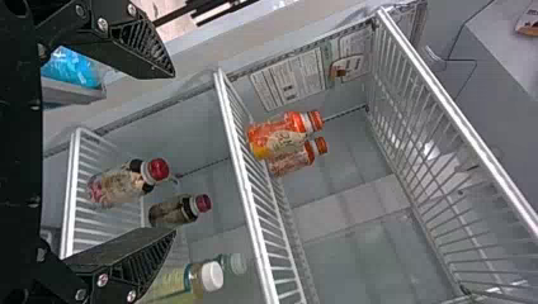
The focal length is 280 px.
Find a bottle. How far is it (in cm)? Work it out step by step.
Position in the image: (277, 136)
Edge pixels: (251, 146), (321, 120)
Apparent size = √((321 - 251)² + (146 - 120)²) = 75 px
Physical size ≈ 12.5 cm
Depth = focal length × physical size / apparent size = 280 × 12.5 / 75 = 46.7 cm
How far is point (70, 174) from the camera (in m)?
0.448
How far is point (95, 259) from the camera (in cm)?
12.3
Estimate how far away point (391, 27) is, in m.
0.412
